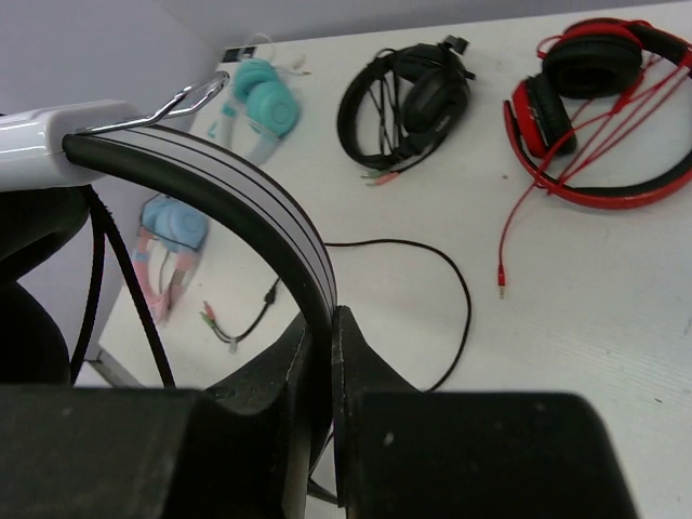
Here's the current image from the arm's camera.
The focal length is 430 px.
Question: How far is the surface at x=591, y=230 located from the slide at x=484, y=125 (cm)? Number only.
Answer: Can't see any slide.

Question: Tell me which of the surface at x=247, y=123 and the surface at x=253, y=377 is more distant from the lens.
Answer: surface at x=247, y=123

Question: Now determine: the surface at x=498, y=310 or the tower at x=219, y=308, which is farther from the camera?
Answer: Not in this picture.

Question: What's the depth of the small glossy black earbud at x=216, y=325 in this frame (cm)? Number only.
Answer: No small glossy black earbud in view.

